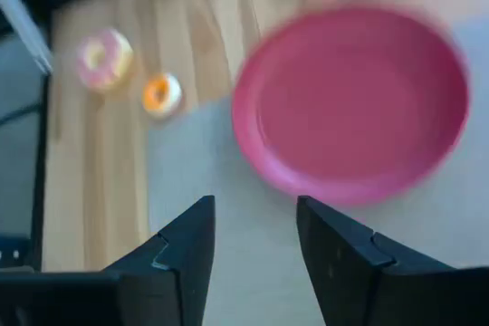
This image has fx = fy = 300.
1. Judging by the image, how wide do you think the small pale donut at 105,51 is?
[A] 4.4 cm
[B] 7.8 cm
[B]
